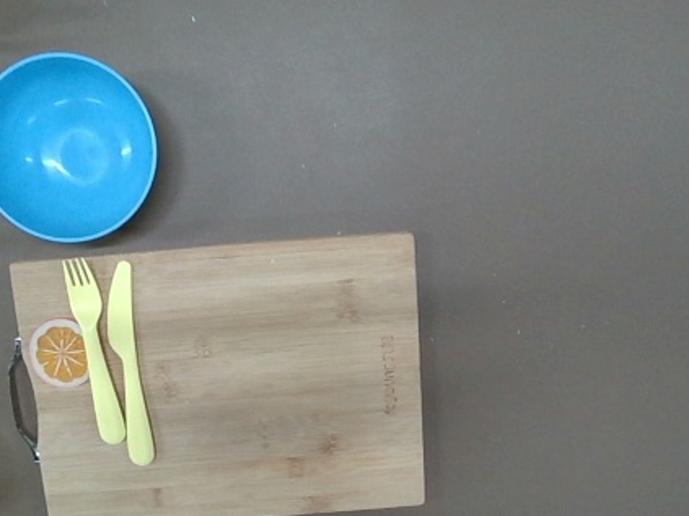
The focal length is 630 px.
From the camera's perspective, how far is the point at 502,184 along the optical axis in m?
0.536

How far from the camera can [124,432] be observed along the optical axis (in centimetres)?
50.9

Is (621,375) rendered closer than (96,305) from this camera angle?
No

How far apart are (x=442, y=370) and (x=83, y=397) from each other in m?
0.305

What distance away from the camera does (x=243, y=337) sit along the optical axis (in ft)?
1.685

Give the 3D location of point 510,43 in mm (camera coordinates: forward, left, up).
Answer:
(525, -131, 170)

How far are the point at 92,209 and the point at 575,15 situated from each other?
41.2 centimetres

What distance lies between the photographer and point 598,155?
0.541 m

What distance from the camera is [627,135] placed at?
0.541 m

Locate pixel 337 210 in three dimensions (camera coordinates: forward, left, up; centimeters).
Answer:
(52.5, 0.6, 3.8)

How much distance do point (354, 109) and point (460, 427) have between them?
11.22 inches

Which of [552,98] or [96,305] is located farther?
[552,98]

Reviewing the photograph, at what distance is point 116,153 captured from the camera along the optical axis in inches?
19.28

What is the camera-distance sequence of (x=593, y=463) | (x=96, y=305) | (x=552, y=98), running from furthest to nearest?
(x=593, y=463), (x=552, y=98), (x=96, y=305)

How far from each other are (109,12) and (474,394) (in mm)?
435

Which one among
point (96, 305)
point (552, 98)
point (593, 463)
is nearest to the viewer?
point (96, 305)

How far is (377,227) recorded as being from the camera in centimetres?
52.9

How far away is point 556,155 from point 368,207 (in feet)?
0.521

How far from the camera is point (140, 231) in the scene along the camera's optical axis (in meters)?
0.512

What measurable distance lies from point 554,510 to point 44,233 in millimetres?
493

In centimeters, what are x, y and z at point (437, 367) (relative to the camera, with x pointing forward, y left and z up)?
(54.5, -7.9, -9.4)

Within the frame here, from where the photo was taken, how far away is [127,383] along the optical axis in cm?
50.6

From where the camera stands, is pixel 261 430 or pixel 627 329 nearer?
pixel 261 430
